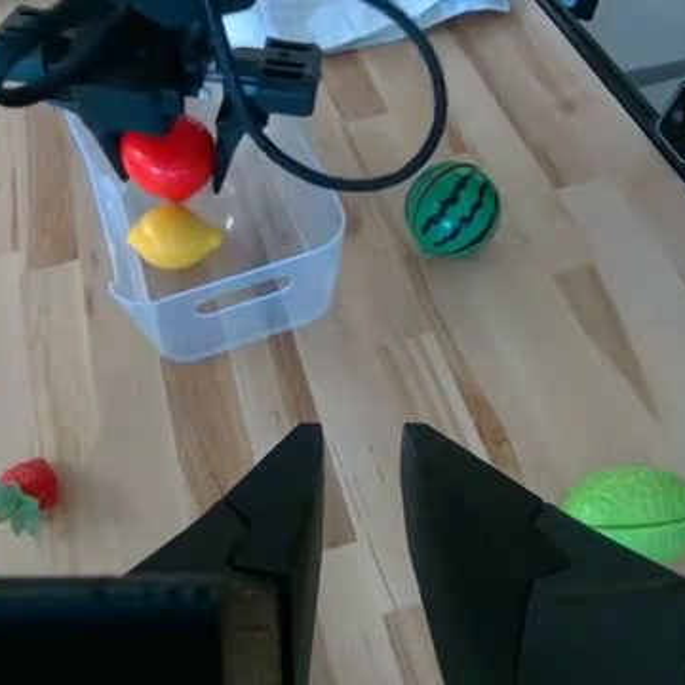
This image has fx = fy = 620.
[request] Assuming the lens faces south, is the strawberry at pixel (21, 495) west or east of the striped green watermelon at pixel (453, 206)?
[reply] East.
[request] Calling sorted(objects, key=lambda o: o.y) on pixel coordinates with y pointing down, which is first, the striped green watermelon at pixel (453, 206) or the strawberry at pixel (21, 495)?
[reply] The striped green watermelon.
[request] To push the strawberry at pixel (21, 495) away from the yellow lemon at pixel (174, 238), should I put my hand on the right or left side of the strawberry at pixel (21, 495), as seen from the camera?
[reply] Right.
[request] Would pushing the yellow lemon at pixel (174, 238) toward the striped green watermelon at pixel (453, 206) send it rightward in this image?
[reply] Yes.
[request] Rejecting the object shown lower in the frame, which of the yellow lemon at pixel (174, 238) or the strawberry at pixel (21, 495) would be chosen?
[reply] The yellow lemon.
